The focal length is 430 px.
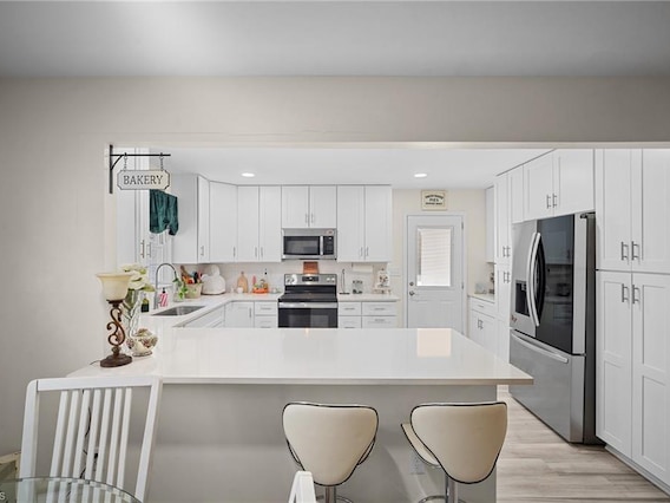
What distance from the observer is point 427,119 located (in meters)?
2.26

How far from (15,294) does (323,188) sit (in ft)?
12.7

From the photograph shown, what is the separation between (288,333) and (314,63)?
1698mm

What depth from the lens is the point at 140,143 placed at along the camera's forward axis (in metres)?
2.30

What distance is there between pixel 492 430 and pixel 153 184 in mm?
1971

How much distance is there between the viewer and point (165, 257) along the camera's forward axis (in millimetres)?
4740

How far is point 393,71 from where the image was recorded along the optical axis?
7.14 ft

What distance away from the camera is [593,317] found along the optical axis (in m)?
3.20

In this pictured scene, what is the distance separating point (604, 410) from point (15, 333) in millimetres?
3759

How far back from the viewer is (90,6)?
157 cm

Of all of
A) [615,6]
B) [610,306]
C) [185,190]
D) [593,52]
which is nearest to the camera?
[615,6]

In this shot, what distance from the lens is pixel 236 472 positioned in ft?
7.06

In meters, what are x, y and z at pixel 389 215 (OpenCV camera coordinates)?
(0.72, -0.47, 5.66)

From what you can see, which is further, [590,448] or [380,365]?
[590,448]

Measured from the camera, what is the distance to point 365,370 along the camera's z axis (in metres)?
2.03

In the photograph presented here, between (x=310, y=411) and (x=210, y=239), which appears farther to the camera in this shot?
(x=210, y=239)

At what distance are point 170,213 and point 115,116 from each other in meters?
2.40

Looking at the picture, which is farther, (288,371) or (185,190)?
(185,190)

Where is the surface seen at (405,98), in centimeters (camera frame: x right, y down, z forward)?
(37, -80, 226)

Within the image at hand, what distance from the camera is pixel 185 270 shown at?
538cm

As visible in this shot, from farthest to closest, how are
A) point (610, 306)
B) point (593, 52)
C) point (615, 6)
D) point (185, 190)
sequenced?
point (185, 190), point (610, 306), point (593, 52), point (615, 6)

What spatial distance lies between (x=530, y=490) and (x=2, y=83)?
3768 millimetres

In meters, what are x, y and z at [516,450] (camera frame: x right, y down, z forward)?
(1.32, 1.46, 3.17)
